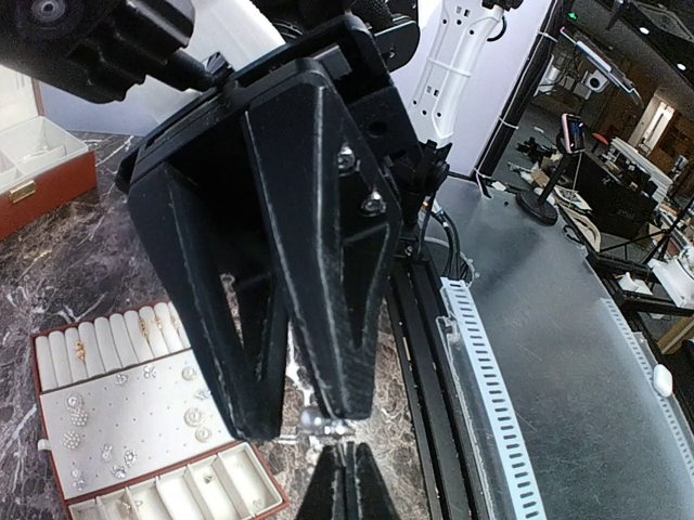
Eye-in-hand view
How far laterally do the gripper fingers have to travel to be aligned with the tiny silvery stud at x=310, y=418?
left 0.009 metres
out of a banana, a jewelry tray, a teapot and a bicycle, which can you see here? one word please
tray
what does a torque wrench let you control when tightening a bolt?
how much torque is applied
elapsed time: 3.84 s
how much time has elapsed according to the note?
3.84 s
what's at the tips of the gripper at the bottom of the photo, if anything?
a small shiny silvery piece is right at its fingertips.
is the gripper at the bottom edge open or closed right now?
its thin black fingertips look closed or very nearly closed.
